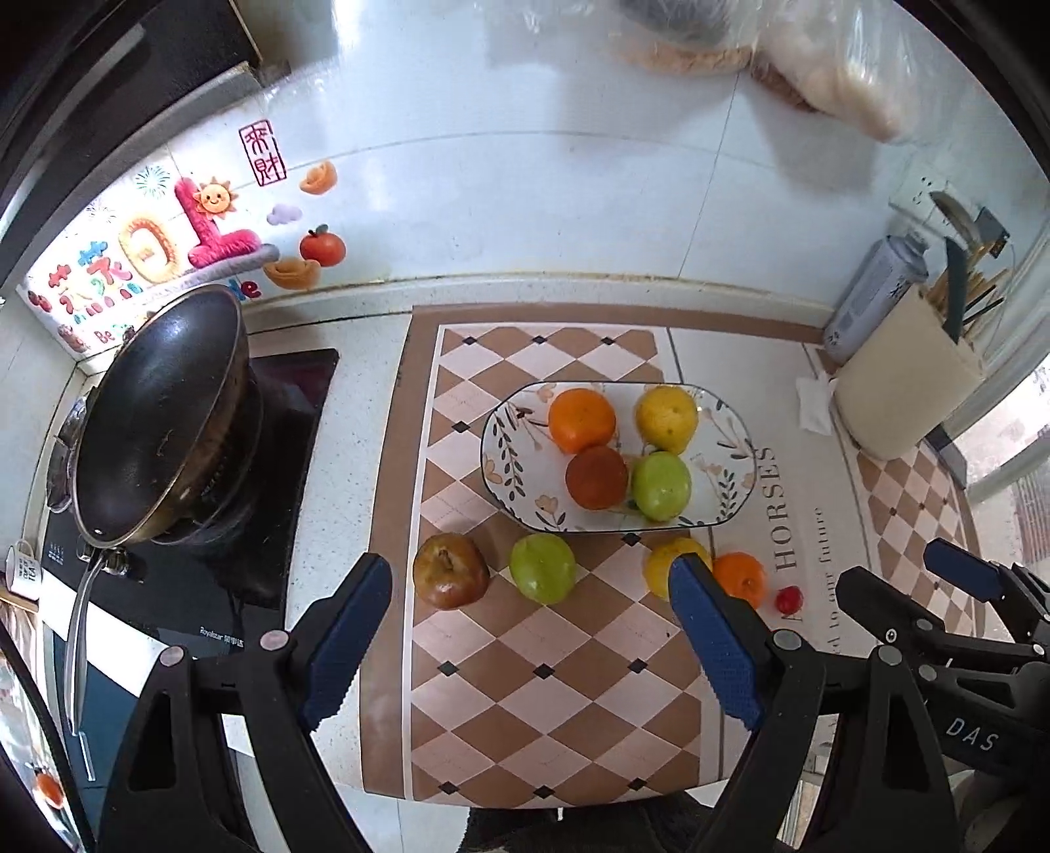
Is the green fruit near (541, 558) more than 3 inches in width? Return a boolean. false
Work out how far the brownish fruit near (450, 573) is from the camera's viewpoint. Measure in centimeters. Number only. 30.1
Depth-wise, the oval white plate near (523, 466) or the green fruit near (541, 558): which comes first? green fruit
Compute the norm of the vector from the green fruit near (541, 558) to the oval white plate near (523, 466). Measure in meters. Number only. 0.107
